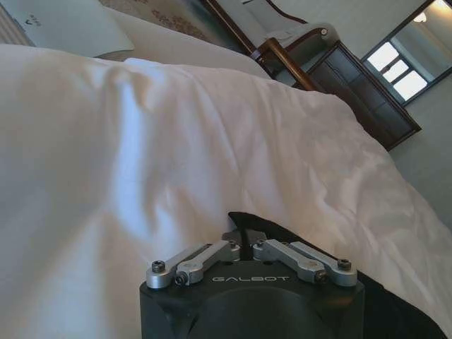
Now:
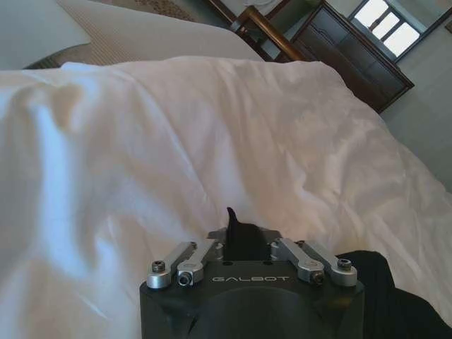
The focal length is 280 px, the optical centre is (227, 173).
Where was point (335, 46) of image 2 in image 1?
[347, 84]
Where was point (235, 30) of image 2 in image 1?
[255, 59]
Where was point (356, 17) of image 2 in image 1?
[368, 60]
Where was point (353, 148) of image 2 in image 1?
[366, 176]
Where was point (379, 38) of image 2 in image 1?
[389, 81]
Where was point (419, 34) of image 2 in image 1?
[426, 83]
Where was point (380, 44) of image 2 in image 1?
[390, 87]
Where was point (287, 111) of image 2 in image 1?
[309, 132]
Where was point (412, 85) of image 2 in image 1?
[419, 128]
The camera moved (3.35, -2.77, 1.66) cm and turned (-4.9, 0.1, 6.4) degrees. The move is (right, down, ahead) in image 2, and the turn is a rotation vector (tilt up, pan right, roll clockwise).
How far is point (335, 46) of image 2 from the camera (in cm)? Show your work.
Match in image 1: (347, 84)
Lens distortion: small
With the camera's turn undone = (347, 84) rotated by (4.9, -0.1, -6.4) degrees = (338, 44)
Disparity in x = 338 − 335 = 3 px, too small to triangulate
Depth by eye ≈ 262.1 cm
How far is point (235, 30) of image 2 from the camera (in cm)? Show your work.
Match in image 1: (255, 59)
Lens distortion: small
With the camera's turn undone = (255, 59) rotated by (4.9, -0.1, -6.4) degrees = (241, 28)
Disparity in x = 241 − 235 = 6 px, too small to triangulate
Depth by eye ≈ 152.6 cm
